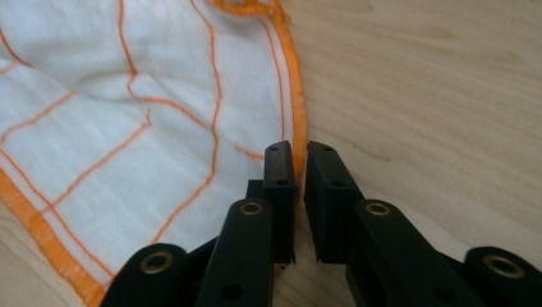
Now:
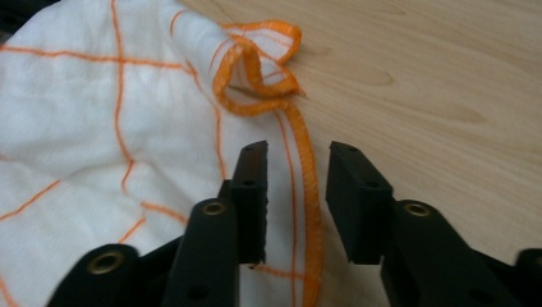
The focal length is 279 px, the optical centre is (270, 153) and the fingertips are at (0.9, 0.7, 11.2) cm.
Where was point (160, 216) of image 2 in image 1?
[163, 107]
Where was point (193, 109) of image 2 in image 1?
[189, 26]
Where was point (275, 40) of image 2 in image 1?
out of view
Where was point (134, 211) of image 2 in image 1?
[139, 117]
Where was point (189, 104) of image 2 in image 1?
[185, 22]
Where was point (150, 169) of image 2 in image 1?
[151, 79]
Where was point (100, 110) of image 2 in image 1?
[104, 18]
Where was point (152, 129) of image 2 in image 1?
[153, 37]
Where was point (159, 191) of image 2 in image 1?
[161, 92]
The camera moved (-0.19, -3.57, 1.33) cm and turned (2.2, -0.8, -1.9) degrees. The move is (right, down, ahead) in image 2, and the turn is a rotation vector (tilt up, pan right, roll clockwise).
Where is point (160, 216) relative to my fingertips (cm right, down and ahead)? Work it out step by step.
In image 1: (163, 107)
Lens distortion: small
Corrected for the turn = (163, 107) rotated by (-2.2, 0.8, 1.9) degrees = (169, 115)
Disparity in y = 115 − 216 = -101 px
Pixels from centre = 115 − 153 = -38 px
Depth = (focal length × move down − pixels from centre × move ahead) ÷ disparity = (279 × (-3.57) − (-38) × 1.33) ÷ (-101) = (-996.03 − (-50.54)) ÷ (-101) = -945.49 ÷ (-101) = 9.4 cm
Right of the camera = (x − centre x) × depth ÷ focal length = (160 − 270) × 9.4 ÷ 279 = -3.7 cm
Down from the camera = (y − centre y) × depth ÷ focal length = (216 − 153) × 9.4 ÷ 279 = 2.1 cm
From the fingertips = (right, down, depth) − fingertips = (-3.7, 2.1, 9.4) − (0.9, 0.7, 11.2) = (-4.6, 1.4, -1.8) cm
If I closed now, would that point be between the fingertips? maybe
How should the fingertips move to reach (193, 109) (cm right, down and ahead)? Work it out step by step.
In image 1: (189, 26)
Lens distortion: small
Corrected for the turn = (189, 26) rotated by (-2.2, 0.8, 1.9) degrees = (198, 37)
Disparity in y = 37 − 109 = -72 px
Pixels from centre = 37 − 153 = -116 px
Depth = (focal length × move down − pixels from centre × move ahead) ÷ disparity = (279 × (-3.57) − (-116) × 1.33) ÷ (-72) = (-996.03 − (-154.28)) ÷ (-72) = -841.75 ÷ (-72) = 11.7 cm
Right of the camera = (x − centre x) × depth ÷ focal length = (193 − 270) × 11.7 ÷ 279 = -3.2 cm
Down from the camera = (y − centre y) × depth ÷ focal length = (109 − 153) × 11.7 ÷ 279 = -1.8 cm
From the fingertips = (right, down, depth) − fingertips = (-3.2, -1.8, 11.7) − (0.9, 0.7, 11.2) = (-4.1, -2.5, 0.5) cm
If I closed now, would that point be between the fingertips? no
